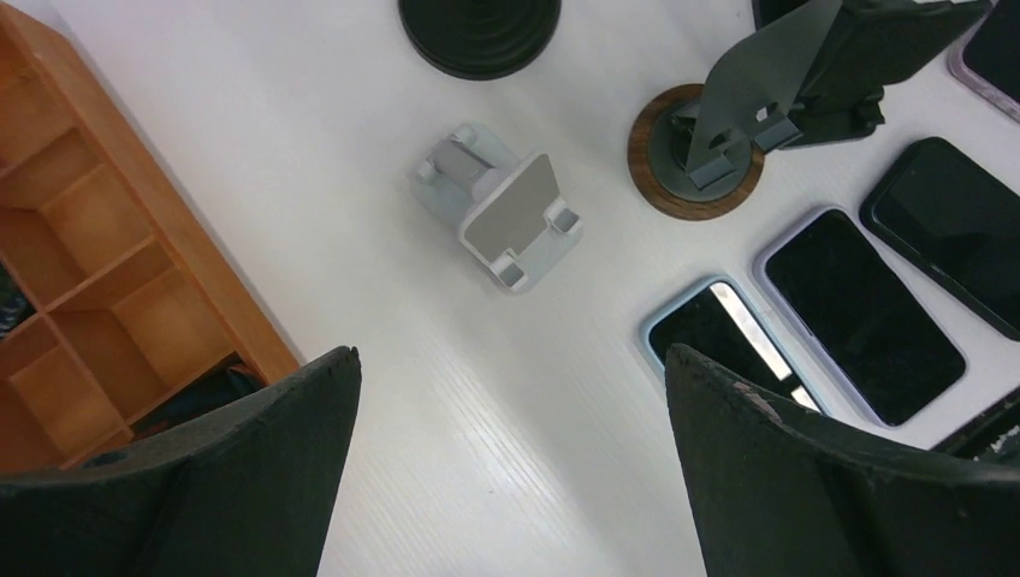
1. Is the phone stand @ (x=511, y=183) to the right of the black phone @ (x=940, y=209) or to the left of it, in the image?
Left
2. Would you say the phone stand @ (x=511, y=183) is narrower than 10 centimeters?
Yes
